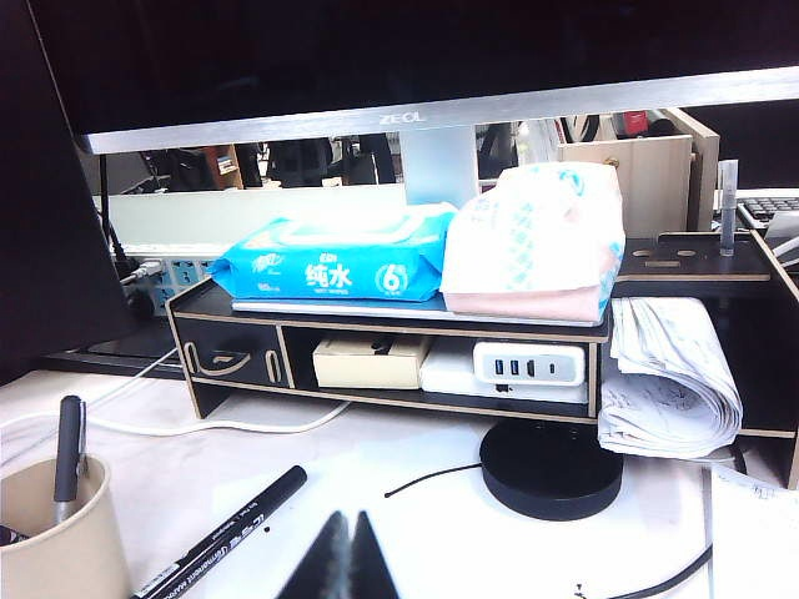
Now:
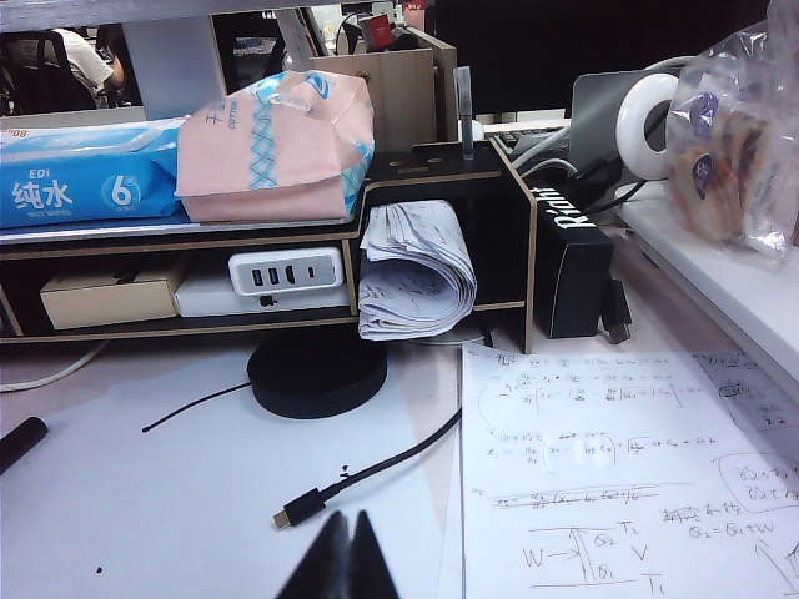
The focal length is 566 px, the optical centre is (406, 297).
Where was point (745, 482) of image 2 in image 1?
out of view
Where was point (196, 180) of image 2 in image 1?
[460, 278]
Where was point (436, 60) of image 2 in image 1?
[695, 147]
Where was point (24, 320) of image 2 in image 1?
[296, 374]
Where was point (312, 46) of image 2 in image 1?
[560, 130]
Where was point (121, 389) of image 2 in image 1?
[365, 448]
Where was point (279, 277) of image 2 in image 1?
[519, 369]
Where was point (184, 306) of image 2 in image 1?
[426, 381]
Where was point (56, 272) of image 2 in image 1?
[326, 337]
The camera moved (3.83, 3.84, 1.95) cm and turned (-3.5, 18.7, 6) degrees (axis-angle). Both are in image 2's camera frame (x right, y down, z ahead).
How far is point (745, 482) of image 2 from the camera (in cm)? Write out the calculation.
In image 1: out of view, so can't triangulate
Estimated depth ≈ 30.1 cm
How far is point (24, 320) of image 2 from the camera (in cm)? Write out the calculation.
In image 1: (296, 374)
Lens distortion: small
Corrected for the turn = (296, 374) rotated by (3.5, -18.7, -6) degrees = (94, 369)
Disparity in x = 94 - 24 = 70 px
Pixels from centre = 94 - 406 = -312 px
Depth = (focal length · move right - pixels from centre · move ahead) / disparity = (566 · 3.83 - (-312) · 1.95) / 70 = (2167.78 - (-608.4)) / 70 = 2776.18 / 70 = 39.7 cm
